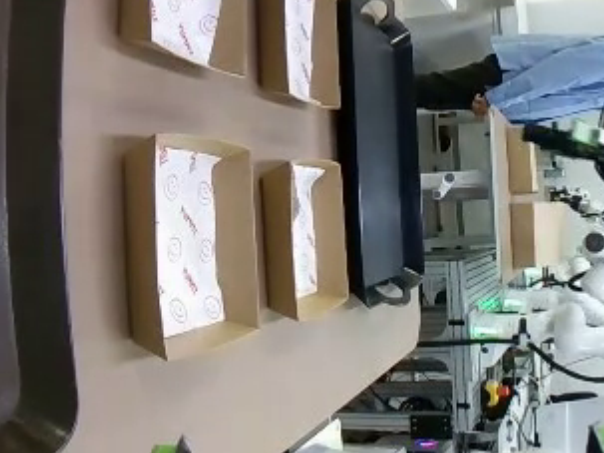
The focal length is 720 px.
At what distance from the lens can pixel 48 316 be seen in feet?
1.22

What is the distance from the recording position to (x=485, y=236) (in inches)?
107.46

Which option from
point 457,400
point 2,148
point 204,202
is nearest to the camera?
point 2,148

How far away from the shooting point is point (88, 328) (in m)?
0.43

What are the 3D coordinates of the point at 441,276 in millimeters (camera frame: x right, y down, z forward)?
(473, 171, 2429)

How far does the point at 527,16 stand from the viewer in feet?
13.76

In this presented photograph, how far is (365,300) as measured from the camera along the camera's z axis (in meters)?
0.85

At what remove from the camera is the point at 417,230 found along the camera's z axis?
3.541 feet

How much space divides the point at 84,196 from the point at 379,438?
2.23 m

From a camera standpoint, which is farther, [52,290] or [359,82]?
[359,82]

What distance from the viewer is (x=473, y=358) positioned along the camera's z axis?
2448 millimetres

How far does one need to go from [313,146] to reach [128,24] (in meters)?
0.35

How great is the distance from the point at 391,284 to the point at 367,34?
13.16 inches

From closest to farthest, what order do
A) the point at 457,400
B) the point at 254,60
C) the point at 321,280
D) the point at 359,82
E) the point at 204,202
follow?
the point at 204,202 → the point at 254,60 → the point at 321,280 → the point at 359,82 → the point at 457,400

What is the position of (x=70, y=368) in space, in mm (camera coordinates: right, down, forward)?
(-126, 76, 374)

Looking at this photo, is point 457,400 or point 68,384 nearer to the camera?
point 68,384

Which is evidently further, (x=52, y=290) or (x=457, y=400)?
(x=457, y=400)

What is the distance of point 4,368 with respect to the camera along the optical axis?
1.185 feet

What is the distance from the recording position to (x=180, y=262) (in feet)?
1.72

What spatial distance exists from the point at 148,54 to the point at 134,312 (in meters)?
0.18

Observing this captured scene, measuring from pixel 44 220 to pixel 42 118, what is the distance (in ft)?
0.18

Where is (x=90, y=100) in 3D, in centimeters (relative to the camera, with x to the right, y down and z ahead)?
(-13.7, -7.9, 44.9)

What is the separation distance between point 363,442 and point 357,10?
76.06 inches
